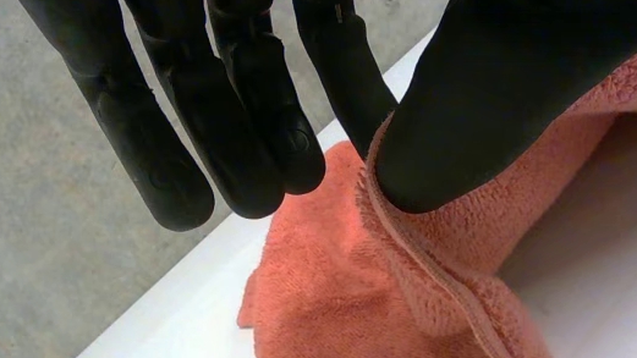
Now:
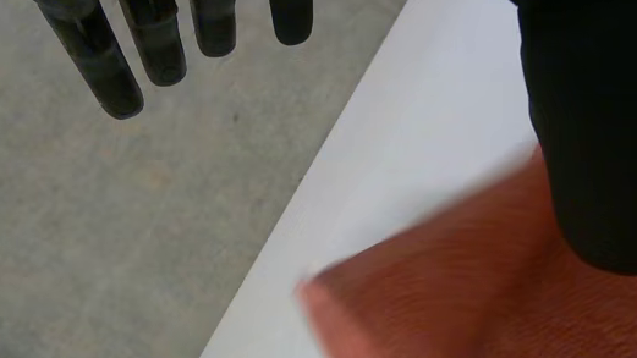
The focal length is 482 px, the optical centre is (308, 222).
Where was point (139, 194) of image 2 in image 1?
[66, 212]
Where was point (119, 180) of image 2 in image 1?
[53, 195]
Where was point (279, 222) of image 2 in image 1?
[176, 266]
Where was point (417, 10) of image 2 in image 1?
[328, 137]
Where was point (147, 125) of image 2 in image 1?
[92, 158]
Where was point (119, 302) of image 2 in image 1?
[18, 295]
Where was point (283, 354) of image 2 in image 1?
out of view
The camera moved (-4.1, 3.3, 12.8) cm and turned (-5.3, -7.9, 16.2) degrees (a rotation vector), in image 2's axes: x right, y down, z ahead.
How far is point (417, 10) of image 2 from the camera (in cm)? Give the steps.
Same point in image 1: (328, 137)
Lens distortion: small
Without the rotation = (328, 137) rotated by (5.3, 7.9, -16.2) degrees = (364, 78)
Disparity in y = 78 - 10 = 68 px
Pixels from centre = 78 - 222 = -144 px
Depth = (focal length × move down - pixels from centre × move ahead) / disparity = (482 × 3.3 - (-144) × 12.8) / 68 = (1590.6 - (-1843.2)) / 68 = 3433.8 / 68 = 50.5 cm
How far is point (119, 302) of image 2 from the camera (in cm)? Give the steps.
Same point in image 1: (18, 295)
Lens distortion: small
Without the rotation = (18, 295) rotated by (5.3, 7.9, -16.2) degrees = (128, 310)
Disparity in x = 128 - 119 = 9 px, too small to triangulate
Depth ≈ 52.2 cm
